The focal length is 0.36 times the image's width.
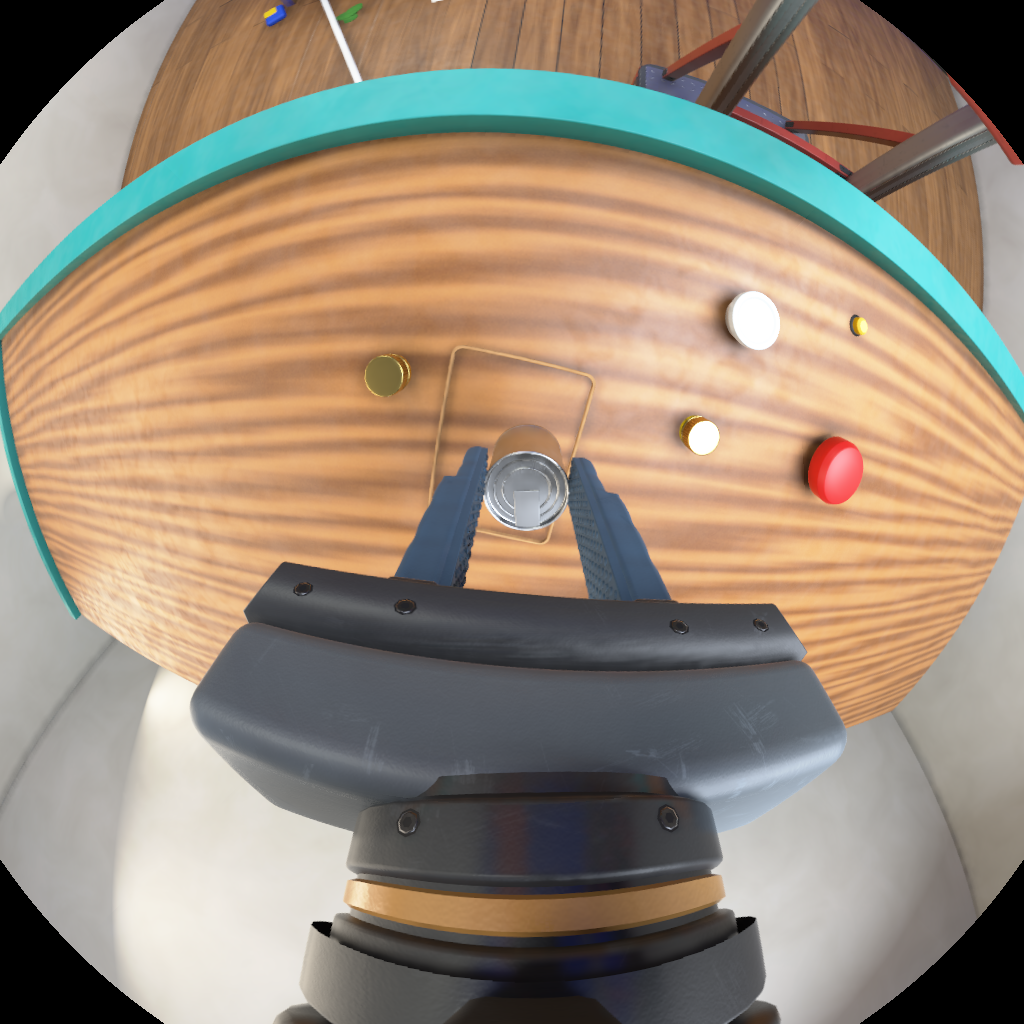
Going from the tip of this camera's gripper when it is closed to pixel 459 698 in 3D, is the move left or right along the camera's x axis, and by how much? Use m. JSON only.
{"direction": "left", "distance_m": 0.017}

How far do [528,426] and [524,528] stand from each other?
0.07m

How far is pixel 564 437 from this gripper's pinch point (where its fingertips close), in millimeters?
145

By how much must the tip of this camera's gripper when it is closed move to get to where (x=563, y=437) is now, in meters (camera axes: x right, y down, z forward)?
(0.039, -0.047, 0.132)

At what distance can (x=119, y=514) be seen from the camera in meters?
0.42

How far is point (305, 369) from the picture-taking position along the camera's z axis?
0.31 metres

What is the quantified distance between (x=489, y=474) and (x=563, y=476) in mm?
40

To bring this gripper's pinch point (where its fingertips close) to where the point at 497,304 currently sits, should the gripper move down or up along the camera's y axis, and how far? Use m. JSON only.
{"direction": "up", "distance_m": 0.155}

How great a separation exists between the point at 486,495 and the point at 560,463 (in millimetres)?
45

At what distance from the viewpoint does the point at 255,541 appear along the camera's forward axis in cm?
41.4

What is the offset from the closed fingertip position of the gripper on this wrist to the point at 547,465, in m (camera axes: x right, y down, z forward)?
(0.010, -0.003, -0.009)

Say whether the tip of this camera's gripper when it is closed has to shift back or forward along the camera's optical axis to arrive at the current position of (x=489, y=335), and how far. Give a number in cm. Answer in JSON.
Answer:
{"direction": "forward", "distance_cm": 9.2}

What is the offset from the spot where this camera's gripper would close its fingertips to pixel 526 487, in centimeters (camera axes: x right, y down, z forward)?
(-0.1, 0.9, -0.3)

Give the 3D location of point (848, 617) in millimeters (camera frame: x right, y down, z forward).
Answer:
(584, 183, 442)

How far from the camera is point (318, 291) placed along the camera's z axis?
0.28m

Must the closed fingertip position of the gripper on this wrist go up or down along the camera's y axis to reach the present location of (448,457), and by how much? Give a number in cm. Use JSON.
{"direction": "up", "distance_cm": 3.0}

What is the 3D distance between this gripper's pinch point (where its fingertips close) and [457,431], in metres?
0.15

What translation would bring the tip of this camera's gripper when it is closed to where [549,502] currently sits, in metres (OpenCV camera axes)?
(0.012, 0.017, 0.001)

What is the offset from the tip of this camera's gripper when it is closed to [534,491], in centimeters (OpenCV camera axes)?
(0.3, 1.1, -0.4)

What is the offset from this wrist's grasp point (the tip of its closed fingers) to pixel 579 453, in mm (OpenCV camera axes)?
(55, -33, 138)
